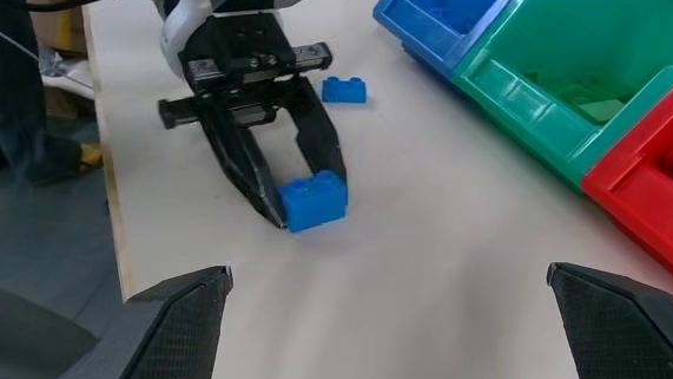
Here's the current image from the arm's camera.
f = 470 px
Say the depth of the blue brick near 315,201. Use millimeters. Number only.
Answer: 228
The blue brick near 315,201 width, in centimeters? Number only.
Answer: 3.2
